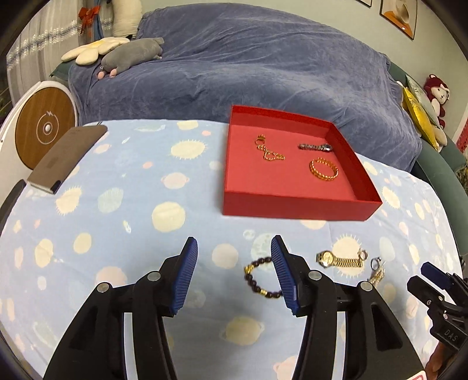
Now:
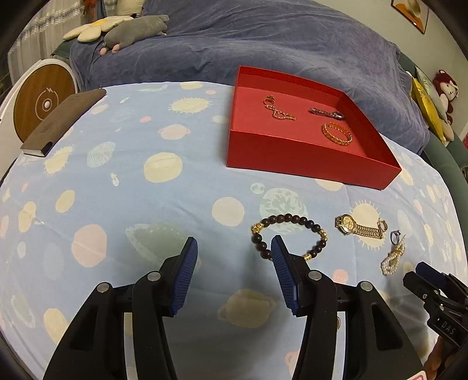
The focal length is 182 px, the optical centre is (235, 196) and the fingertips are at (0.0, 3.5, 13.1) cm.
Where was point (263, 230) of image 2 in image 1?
[254, 270]
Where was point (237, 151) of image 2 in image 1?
[231, 203]
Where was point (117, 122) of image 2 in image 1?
[121, 166]
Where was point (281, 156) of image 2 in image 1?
[269, 207]
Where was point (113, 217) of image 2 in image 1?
[130, 262]
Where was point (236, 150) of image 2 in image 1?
[230, 203]
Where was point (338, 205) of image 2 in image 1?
[320, 242]
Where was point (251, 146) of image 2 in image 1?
[242, 201]
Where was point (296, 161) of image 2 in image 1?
[282, 210]
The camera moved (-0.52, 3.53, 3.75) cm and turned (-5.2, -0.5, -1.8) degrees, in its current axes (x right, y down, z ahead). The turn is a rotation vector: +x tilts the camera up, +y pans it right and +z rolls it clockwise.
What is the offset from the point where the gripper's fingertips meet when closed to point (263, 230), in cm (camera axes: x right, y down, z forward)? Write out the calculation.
Match in image 1: (254, 270)
Lens distortion: too large to triangulate
Depth ≈ 16.2 cm
Right of the camera = (x − centre x) × depth / focal length = (263 − 235) × 16.2 / 182 = 2.5 cm
Down from the camera = (y − centre y) × depth / focal length = (230 − 196) × 16.2 / 182 = 3.0 cm
From the fingertips = (right, down, depth) − fingertips = (2.5, 3.0, 16.2) − (0.0, 3.5, 13.1) = (2.5, -0.5, 3.1) cm
Between the fingers? no
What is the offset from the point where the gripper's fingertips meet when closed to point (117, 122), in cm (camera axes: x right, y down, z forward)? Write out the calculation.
Match in image 1: (121, 166)
Lens distortion: too large to triangulate
Depth ≈ 22.8 cm
Right of the camera ≈ -18.8 cm
Down from the camera ≈ -11.8 cm
From the fingertips = (right, down, depth) − fingertips = (-18.8, -11.8, 22.8) − (0.0, 3.5, 13.1) = (-18.8, -15.3, 9.7) cm
Between the fingers? no
